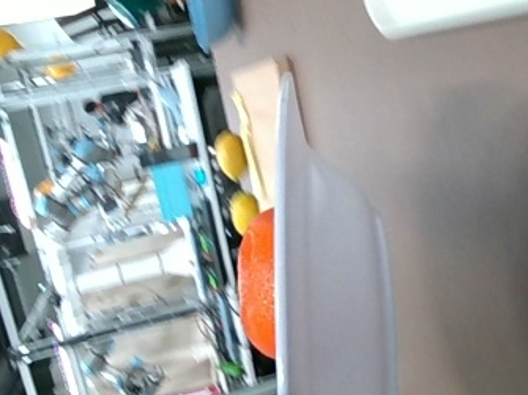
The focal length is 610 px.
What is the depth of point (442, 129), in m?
0.38
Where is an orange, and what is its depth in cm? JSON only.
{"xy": [257, 243], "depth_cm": 24.6}
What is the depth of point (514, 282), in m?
0.34
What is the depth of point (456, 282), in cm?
40.7
